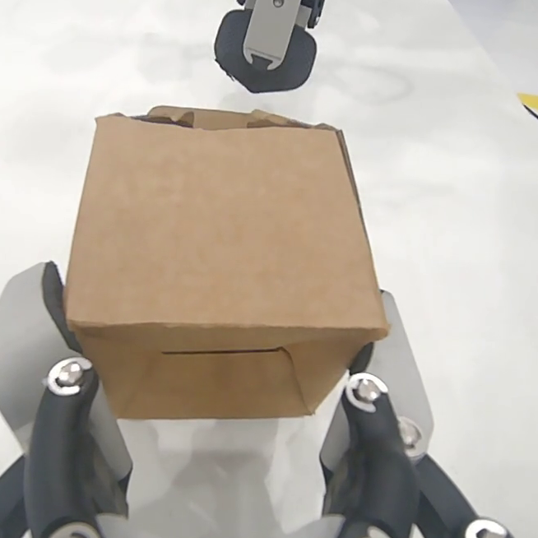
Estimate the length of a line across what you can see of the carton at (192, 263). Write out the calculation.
Actual size ~ 7.9 cm
Edge pixels: (68, 263), (373, 263)
Size in the image = 373 - 68 = 305 px
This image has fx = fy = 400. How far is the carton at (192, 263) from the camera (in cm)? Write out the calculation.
Distance = focal length * actual size / size in the image = 400 * 7.9 / 305 = 10.4 cm
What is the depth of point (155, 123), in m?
0.13
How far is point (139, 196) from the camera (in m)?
0.11
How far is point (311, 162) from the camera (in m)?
0.12
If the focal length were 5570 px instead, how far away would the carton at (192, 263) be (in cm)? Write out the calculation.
Distance = focal length * actual size / size in the image = 5570 * 7.9 / 305 = 144.3 cm
